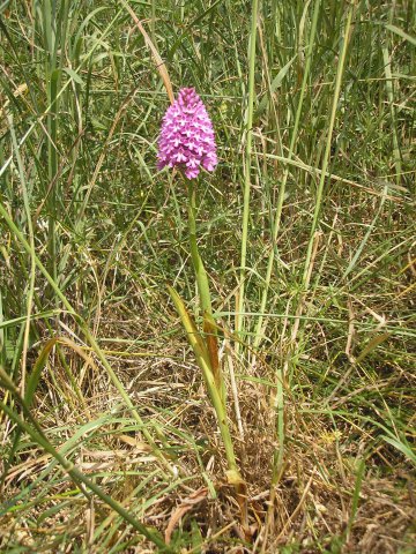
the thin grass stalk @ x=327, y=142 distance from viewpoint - 0.790m.
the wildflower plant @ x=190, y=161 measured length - 0.273m.
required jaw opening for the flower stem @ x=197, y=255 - 0.005m.
